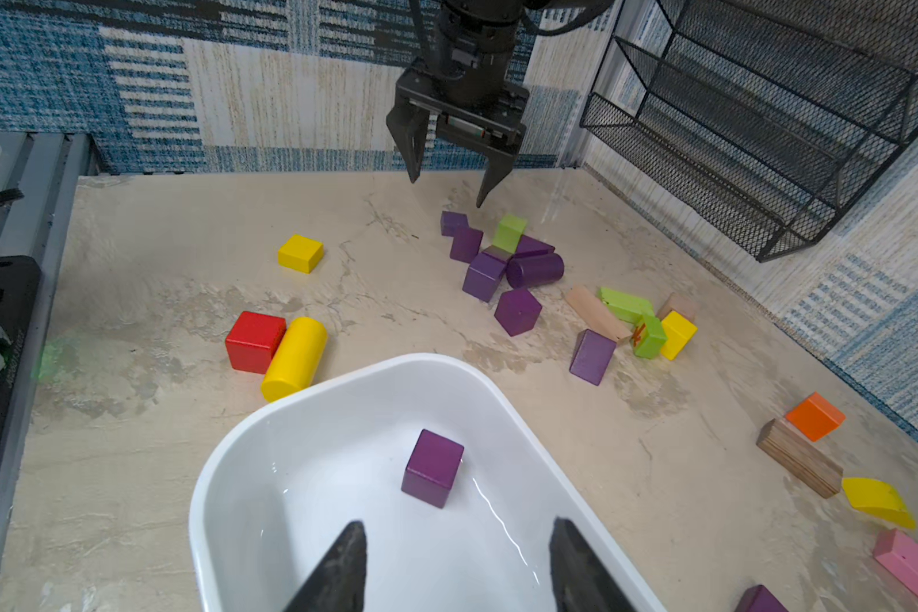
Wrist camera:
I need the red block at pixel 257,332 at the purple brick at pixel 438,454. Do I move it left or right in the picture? Right.
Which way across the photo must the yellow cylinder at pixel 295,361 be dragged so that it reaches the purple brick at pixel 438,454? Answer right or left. Right.
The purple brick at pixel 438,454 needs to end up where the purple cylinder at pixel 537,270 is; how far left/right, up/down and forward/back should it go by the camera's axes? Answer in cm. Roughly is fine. 10 cm to the right, 13 cm up and 17 cm forward.
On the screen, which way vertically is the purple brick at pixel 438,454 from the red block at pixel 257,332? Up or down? Down.
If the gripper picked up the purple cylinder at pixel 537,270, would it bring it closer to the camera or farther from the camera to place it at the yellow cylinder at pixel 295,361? Closer.
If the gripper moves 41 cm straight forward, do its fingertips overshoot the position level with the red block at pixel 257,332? Yes.
